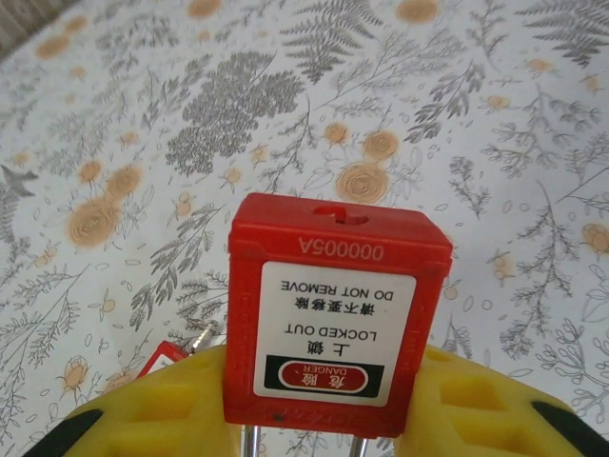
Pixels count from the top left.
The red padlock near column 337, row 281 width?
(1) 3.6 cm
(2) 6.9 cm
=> 1
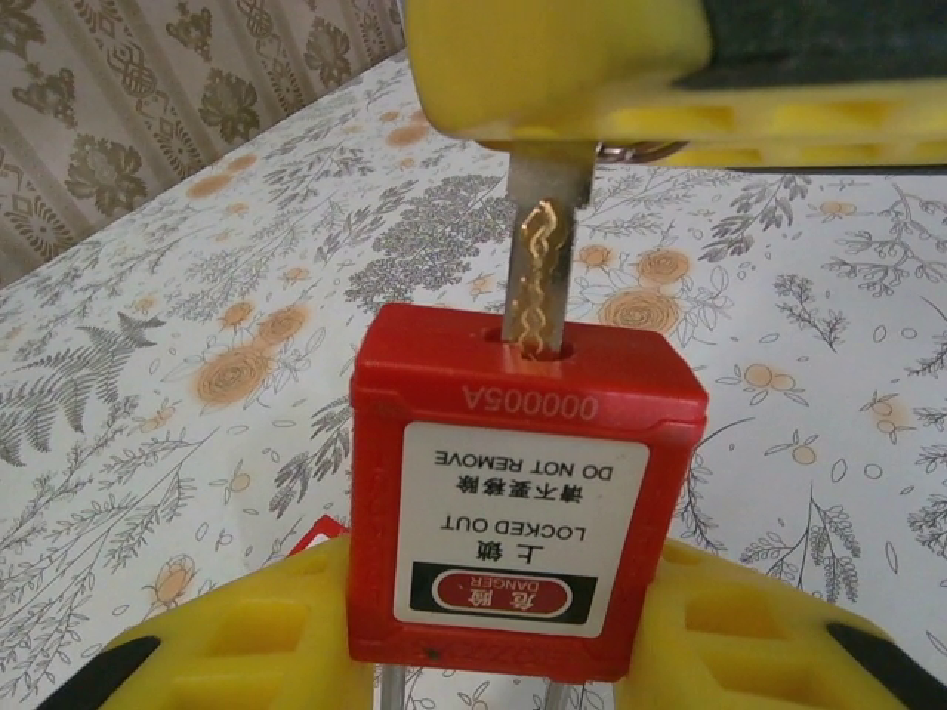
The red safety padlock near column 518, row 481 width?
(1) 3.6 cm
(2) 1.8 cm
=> 1
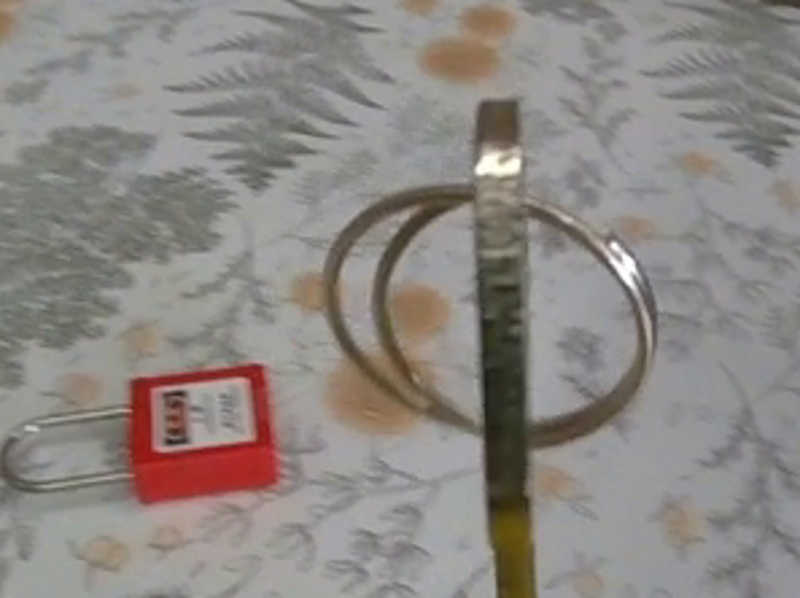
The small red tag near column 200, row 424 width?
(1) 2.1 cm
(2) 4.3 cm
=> 2
